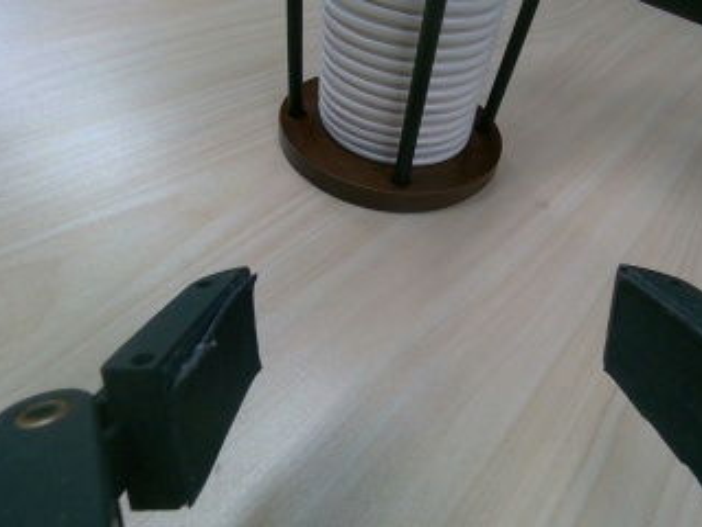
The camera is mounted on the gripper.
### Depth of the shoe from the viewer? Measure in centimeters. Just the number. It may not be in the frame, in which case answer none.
none

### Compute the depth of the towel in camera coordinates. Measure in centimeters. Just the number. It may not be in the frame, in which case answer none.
none

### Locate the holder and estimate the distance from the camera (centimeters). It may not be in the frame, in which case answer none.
<398, 170>, 19.3 centimeters

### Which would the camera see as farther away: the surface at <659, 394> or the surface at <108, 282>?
surface at <108, 282>

